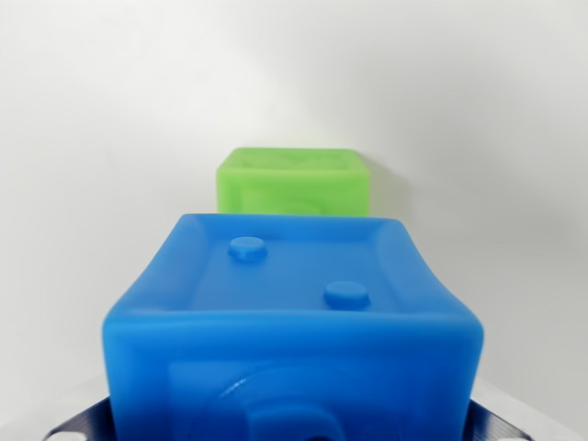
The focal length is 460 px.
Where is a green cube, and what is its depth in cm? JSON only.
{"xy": [262, 181], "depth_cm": 16.2}
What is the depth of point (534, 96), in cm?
20.3
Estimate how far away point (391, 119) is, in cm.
20.6
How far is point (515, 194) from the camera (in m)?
0.21
